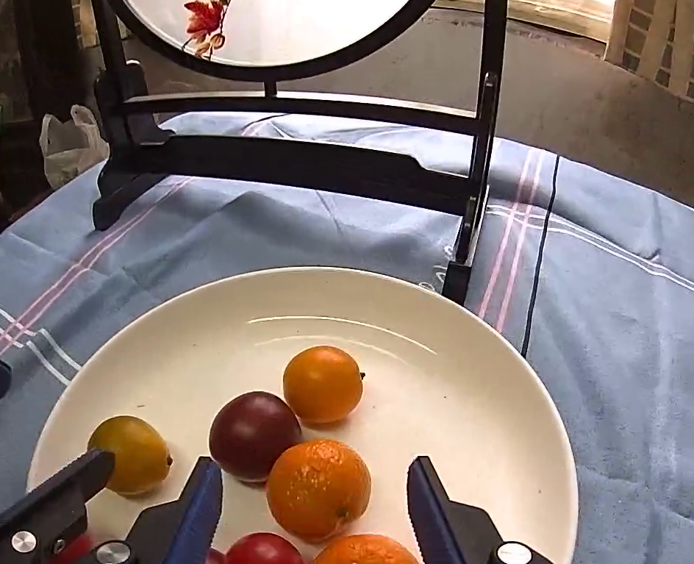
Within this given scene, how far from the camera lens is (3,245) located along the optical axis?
369 mm

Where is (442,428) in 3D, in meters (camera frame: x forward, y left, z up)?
(0.218, -0.049, -0.073)

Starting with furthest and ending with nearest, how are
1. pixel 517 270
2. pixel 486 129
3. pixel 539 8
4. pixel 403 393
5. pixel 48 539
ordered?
pixel 539 8 → pixel 517 270 → pixel 486 129 → pixel 403 393 → pixel 48 539

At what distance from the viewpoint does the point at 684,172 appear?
0.770 m

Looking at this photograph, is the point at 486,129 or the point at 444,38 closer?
the point at 486,129

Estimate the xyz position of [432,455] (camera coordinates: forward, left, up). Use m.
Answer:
(0.207, -0.043, -0.083)

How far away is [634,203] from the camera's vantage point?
0.427 metres

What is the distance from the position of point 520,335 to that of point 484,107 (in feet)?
0.507

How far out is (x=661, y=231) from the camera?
1.281 feet

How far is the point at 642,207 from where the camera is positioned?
421mm

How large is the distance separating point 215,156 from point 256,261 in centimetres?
12.6

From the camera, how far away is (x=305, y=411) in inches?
8.20

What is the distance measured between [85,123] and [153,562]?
1238 mm

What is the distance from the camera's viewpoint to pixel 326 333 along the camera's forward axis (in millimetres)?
266

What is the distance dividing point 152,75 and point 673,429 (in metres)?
1.432

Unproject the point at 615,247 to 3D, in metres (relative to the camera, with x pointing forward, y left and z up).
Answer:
(0.363, -0.246, 0.040)

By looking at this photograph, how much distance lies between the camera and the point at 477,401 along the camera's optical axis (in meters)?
0.223

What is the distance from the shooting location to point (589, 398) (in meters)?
0.240

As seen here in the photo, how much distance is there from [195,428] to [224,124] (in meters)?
0.448

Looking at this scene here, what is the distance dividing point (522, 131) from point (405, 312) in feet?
2.734

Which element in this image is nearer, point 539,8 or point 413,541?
point 413,541

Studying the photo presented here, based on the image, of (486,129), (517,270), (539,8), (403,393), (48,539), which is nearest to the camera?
(48,539)
